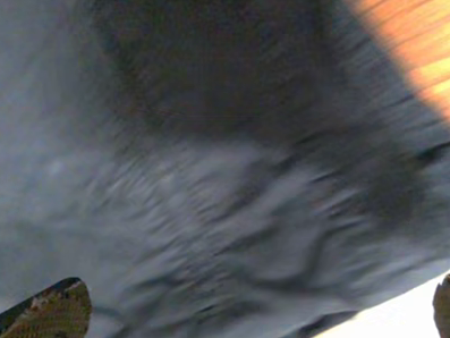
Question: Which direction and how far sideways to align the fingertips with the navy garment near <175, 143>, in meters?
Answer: My estimate is 0.045 meters left.

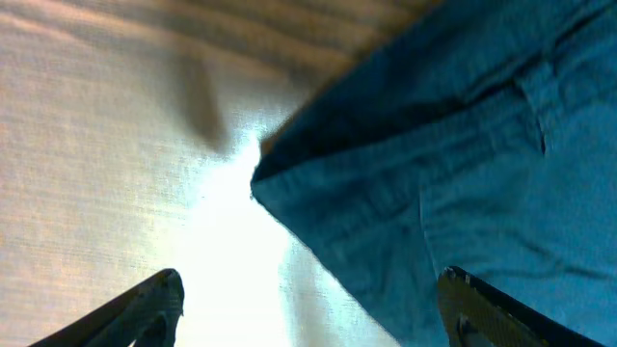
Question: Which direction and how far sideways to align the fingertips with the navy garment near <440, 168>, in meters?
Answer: My estimate is 0.060 meters right.

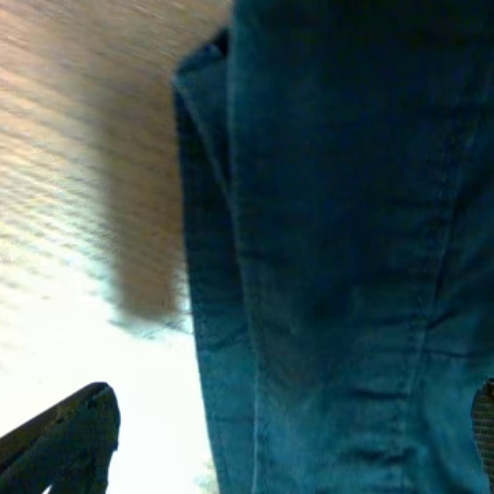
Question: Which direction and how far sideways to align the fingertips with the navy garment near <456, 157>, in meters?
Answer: My estimate is 0.041 meters right.

